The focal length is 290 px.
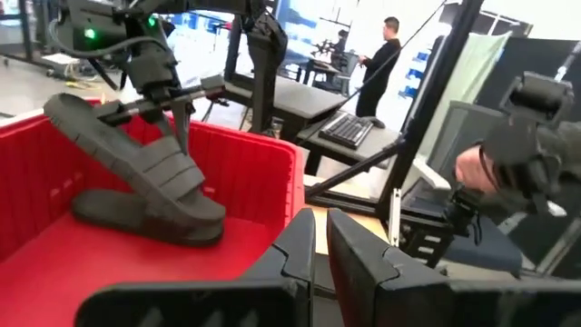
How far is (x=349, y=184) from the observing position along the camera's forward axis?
94.6 centimetres

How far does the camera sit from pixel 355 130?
1241 millimetres

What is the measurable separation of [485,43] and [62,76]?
4.777 meters

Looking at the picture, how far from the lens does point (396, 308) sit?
0.052m

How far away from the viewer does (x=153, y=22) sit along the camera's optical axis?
407 mm

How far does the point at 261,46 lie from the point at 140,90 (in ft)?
1.030

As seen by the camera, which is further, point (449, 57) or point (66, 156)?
point (449, 57)

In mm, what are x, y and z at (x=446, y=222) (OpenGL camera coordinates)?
(449, -166, -854)

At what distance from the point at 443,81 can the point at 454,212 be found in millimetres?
391

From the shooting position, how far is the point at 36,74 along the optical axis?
10.605ft

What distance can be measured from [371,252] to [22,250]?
58.1cm

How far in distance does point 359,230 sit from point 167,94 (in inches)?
15.51

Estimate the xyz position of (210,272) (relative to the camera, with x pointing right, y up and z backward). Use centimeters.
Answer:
(-14.2, -18.1, -50.2)

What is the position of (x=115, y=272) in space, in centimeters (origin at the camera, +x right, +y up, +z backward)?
(-27.4, -16.5, -45.1)

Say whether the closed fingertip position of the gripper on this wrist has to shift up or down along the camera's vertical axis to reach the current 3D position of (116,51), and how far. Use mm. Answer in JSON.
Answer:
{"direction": "up", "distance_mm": 169}

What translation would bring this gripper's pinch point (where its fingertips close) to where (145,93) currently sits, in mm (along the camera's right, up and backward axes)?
(-213, 120, -294)

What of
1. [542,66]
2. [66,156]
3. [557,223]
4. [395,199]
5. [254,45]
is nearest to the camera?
[66,156]

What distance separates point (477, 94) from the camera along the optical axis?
10.485ft

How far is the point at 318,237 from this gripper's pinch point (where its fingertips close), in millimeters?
585

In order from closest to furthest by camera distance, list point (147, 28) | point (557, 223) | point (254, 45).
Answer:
point (147, 28) < point (254, 45) < point (557, 223)

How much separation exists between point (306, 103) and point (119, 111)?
2.969ft

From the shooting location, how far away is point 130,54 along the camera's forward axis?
394 millimetres

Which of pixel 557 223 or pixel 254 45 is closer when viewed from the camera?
pixel 254 45

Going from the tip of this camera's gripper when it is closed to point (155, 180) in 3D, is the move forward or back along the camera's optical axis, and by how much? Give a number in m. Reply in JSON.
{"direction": "forward", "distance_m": 0.299}

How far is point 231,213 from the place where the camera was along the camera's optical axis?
64.5cm

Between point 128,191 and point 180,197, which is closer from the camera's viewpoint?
point 180,197

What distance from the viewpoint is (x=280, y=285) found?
3.6 cm
